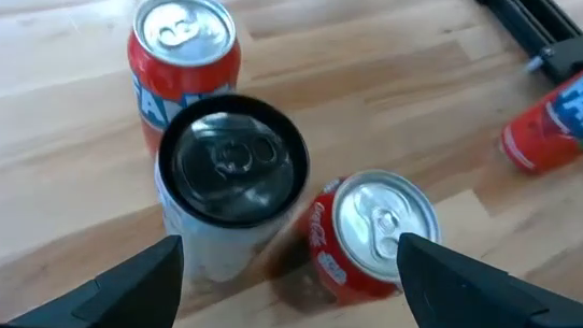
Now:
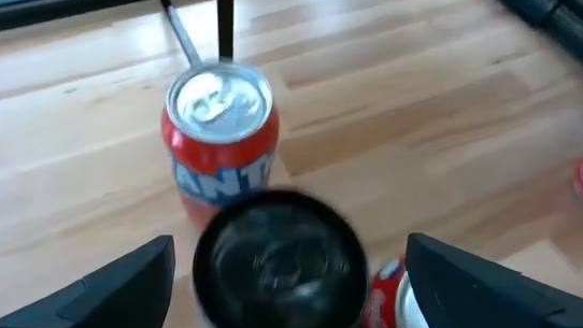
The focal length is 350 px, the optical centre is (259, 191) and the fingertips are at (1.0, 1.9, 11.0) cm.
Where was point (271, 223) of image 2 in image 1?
[229, 123]
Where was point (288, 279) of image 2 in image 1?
[241, 167]
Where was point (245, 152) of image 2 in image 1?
[208, 77]
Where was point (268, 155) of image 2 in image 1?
[230, 87]
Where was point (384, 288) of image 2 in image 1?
[324, 201]
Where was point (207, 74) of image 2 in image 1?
[172, 5]
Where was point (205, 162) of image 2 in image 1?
[170, 86]
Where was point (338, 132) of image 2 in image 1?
[296, 84]
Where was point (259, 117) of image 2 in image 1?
[223, 46]
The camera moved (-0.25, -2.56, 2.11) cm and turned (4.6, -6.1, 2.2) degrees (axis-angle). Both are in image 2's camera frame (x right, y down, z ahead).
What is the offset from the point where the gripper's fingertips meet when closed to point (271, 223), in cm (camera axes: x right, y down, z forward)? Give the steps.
Same point in image 1: (229, 123)
Lens distortion: small
With the camera's turn undone = (229, 123) rotated by (-4.6, 6.1, -2.2) degrees = (264, 152)
Parallax in y = 152 - 223 = -71 px
Pixels from centre = 152 - 191 = -39 px
Depth = (focal length * move down - pixels from centre * move ahead) / parallax = (350 * (-2.56) - (-39) * 2.11) / (-71) = (-896 - (-82.29)) / (-71) = -813.71 / (-71) = 11.5 cm
Right of the camera = (x - centre x) * depth / focal length = (271 - 259) * 11.5 / 350 = 0.4 cm
Down from the camera = (y - centre y) * depth / focal length = (223 - 191) * 11.5 / 350 = 1.1 cm
From the fingertips = (right, down, depth) - fingertips = (0.4, 1.1, 11.5) - (1.0, 1.9, 11.0) = (-0.6, -0.8, 0.5) cm
Between the fingers? maybe
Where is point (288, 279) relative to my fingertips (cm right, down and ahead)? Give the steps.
Same point in image 1: (241, 167)
Lens distortion: small
With the camera's turn undone = (241, 167) rotated by (-4.6, 6.1, -2.2) degrees = (278, 195)
Parallax in y = 195 - 279 = -84 px
Pixels from centre = 195 - 191 = 4 px
Depth = (focal length * move down - pixels from centre * move ahead) / parallax = (350 * (-2.56) - 4 * 2.11) / (-84) = (-896 - 8.44) / (-84) = -904.44 / (-84) = 10.8 cm
Right of the camera = (x - centre x) * depth / focal length = (288 - 259) * 10.8 / 350 = 0.9 cm
Down from the camera = (y - centre y) * depth / focal length = (279 - 191) * 10.8 / 350 = 2.7 cm
From the fingertips = (right, down, depth) - fingertips = (0.9, 2.7, 10.8) - (1.0, 1.9, 11.0) = (-0.1, 0.8, -0.2) cm
Between the fingers? yes
